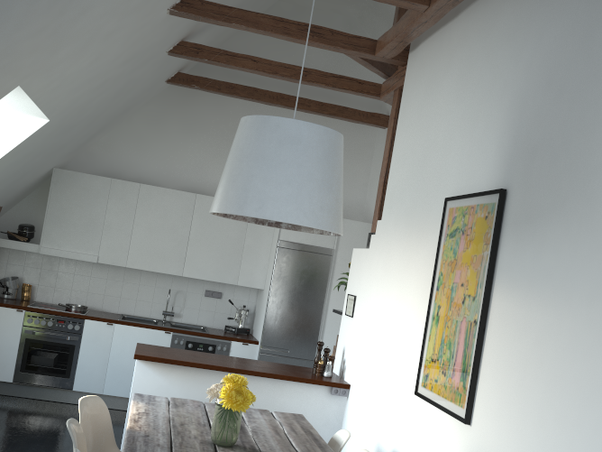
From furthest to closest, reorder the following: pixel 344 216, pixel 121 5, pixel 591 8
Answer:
pixel 344 216 > pixel 121 5 > pixel 591 8

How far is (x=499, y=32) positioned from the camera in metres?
4.46

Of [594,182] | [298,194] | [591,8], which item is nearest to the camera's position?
[594,182]

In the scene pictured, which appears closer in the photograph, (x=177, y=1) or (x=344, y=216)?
(x=177, y=1)

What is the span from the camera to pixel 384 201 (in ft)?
21.2

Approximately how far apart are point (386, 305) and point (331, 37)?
214cm

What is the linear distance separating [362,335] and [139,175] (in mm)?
3929

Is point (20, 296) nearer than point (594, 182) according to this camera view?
No

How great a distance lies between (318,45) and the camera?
6.29m

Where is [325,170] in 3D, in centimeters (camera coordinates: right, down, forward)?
(12, -27, 393)

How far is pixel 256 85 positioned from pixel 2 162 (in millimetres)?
3486

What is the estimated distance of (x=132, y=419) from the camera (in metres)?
4.37

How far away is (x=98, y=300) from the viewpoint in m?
8.90

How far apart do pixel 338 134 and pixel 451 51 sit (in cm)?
161

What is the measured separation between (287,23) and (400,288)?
2.26 meters

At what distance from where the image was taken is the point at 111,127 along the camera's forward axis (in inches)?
347

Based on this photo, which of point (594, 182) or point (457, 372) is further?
point (457, 372)

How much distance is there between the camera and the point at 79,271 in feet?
29.1

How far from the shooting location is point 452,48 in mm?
5228

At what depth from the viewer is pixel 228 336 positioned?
8401 mm

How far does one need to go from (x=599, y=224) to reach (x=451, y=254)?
1.48 metres

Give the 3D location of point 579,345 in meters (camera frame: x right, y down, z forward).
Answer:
(1.08, 0.46, 3.05)

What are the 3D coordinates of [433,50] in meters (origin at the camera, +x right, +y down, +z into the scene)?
(0.93, -1.23, 5.66)
